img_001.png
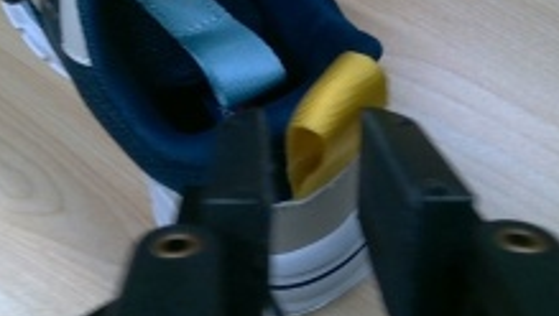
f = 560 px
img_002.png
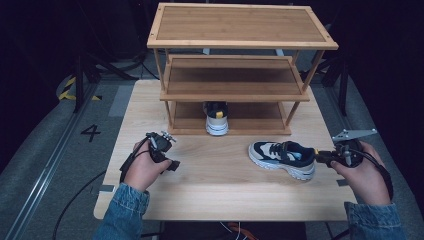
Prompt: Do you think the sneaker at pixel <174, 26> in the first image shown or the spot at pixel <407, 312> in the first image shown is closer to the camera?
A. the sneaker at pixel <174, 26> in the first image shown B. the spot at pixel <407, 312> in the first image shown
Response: B

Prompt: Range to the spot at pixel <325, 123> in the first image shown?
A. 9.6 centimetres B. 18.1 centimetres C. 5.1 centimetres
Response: A

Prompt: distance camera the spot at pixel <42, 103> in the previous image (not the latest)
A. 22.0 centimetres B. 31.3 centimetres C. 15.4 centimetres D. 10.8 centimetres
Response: A

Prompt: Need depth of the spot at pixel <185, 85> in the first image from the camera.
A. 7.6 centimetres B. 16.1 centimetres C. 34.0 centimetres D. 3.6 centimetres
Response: B

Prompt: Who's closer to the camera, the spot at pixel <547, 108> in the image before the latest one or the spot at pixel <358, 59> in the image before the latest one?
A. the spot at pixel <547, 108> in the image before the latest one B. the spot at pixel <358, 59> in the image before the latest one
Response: B

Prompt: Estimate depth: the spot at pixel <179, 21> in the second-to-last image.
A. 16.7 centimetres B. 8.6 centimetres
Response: A

